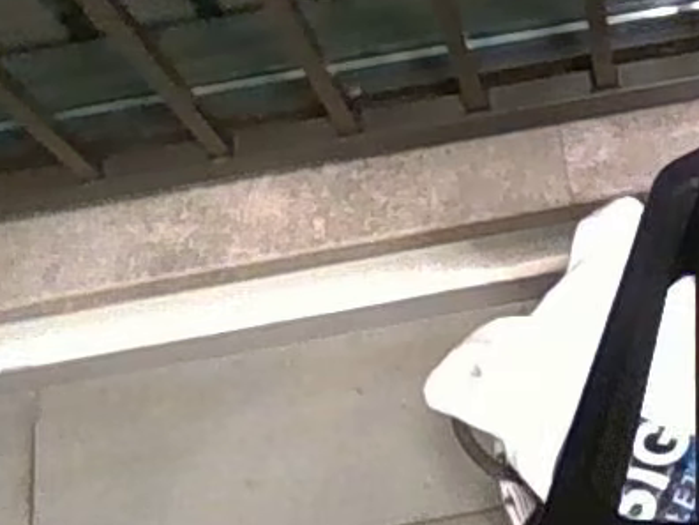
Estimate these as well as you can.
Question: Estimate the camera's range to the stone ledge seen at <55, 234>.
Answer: Along the camera's viewing axis, the stone ledge seen at <55, 234> is 1271 mm out.

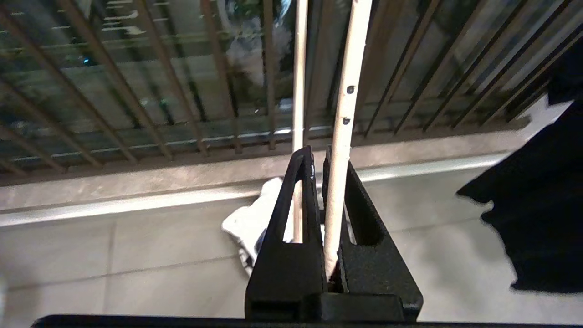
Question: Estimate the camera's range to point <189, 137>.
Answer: Along the camera's viewing axis, point <189, 137> is 1052 mm out.

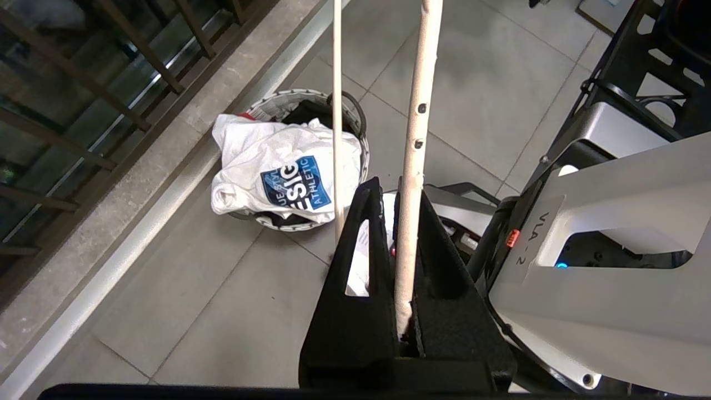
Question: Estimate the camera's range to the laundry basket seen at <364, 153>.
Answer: Along the camera's viewing axis, the laundry basket seen at <364, 153> is 940 mm out.

